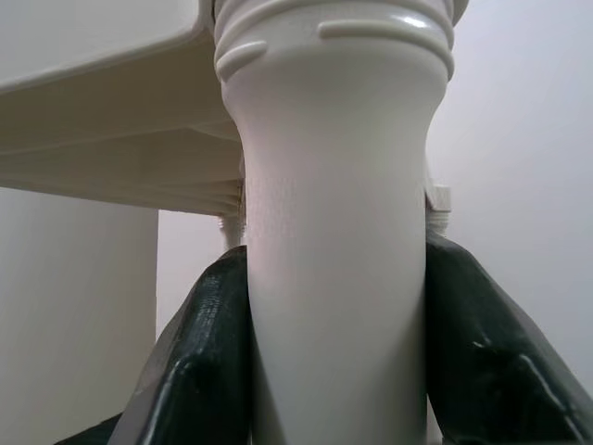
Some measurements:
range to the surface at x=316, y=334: 2.5 inches
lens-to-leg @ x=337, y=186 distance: 2.5 inches
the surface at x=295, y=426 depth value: 2.6 inches
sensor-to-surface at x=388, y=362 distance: 2.6 inches
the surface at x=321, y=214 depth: 2.5 inches
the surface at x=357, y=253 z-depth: 2.5 inches
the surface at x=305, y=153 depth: 2.5 inches
